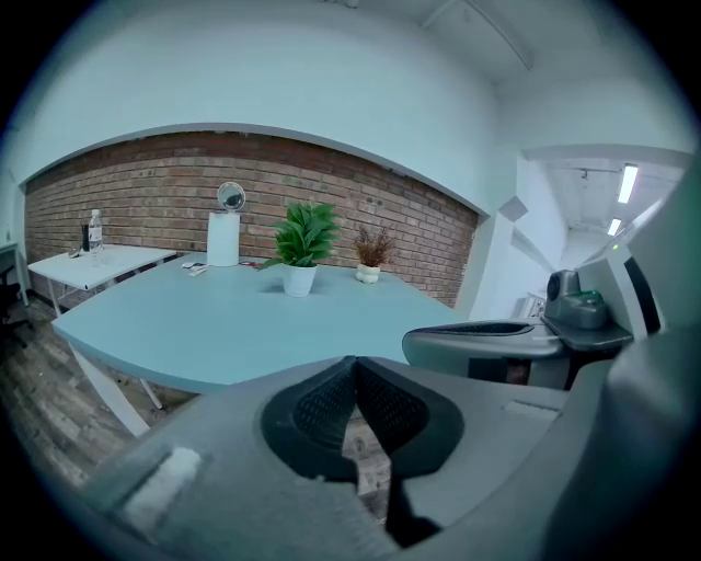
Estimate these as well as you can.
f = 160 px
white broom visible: No.
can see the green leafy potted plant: Yes.
